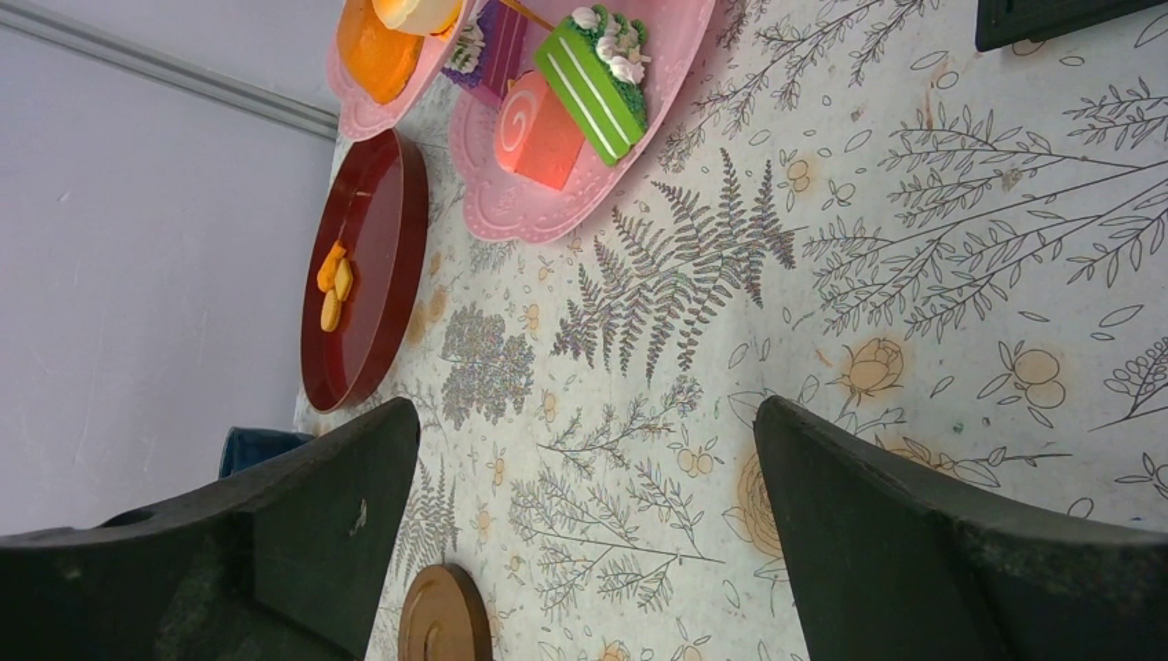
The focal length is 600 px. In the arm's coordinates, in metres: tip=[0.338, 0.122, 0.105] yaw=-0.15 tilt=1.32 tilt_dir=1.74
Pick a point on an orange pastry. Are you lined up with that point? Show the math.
Orange pastry: pixel (379, 51)
Going straight down, the gripper lands at: (810, 439)
Error right in the picture ≈ -0.137 m
Error up in the picture ≈ 0.196 m
Picture right, in the arm's axes = (cos(yaw), sin(yaw)) = (cos(-0.15), sin(-0.15)) = (0.989, -0.149)
Picture up, in the arm's axes = (-sin(yaw), cos(yaw)) = (0.149, 0.989)
Move = error right · picture right + error up · picture up = -0.137 · (0.989, -0.149) + 0.196 · (0.149, 0.989) = (-0.106, 0.214) m
Target = tip + move = (0.338, 0.122) + (-0.106, 0.214) = (0.232, 0.336) m
Distance to move = √((-0.106)² + 0.214²) = 0.239 m
Lined up (within 0.02 m)? 0.239 ≥ 0.02, so no
